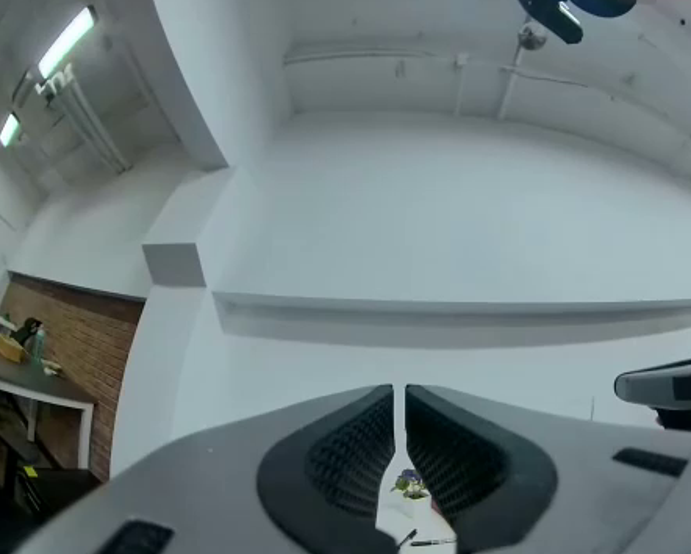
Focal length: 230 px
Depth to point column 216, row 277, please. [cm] Around 110.8 cm.
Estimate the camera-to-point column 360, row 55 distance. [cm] Around 137.4 cm.
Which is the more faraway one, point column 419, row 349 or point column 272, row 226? Point column 272, row 226.
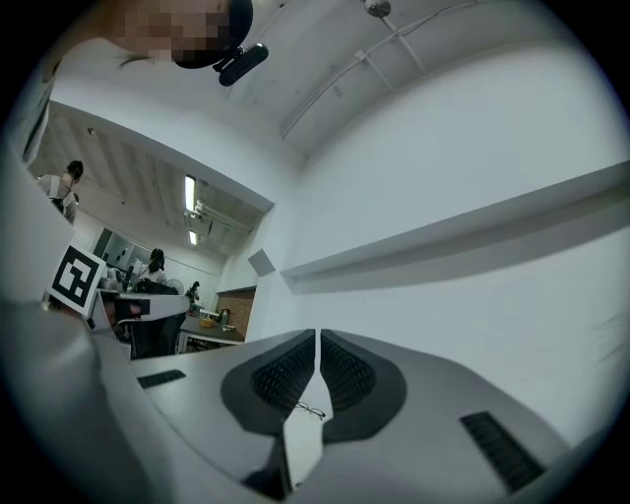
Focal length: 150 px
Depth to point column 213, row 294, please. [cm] Around 529.1 cm.
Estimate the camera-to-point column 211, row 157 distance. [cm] Around 106.4 cm.
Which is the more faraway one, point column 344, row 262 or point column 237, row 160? Point column 237, row 160.
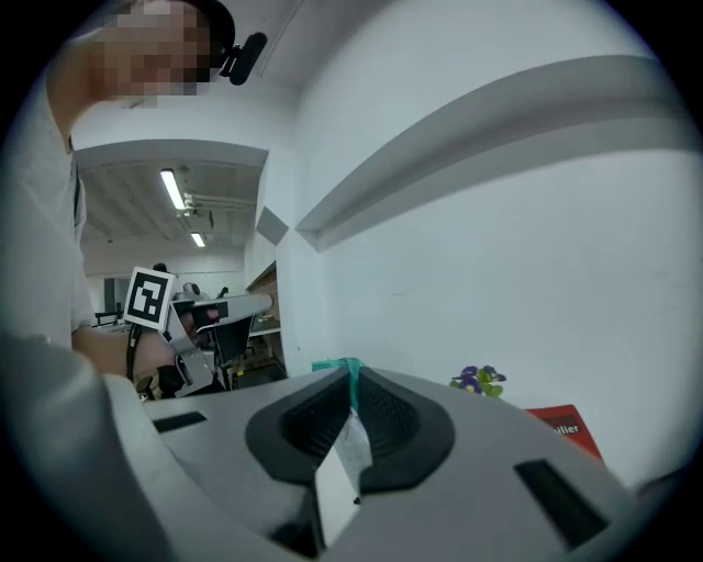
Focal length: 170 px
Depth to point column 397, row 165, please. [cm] Around 49.4 cm.
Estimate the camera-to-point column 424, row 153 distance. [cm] Around 42.9 cm.
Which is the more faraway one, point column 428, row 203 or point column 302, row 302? Point column 302, row 302.
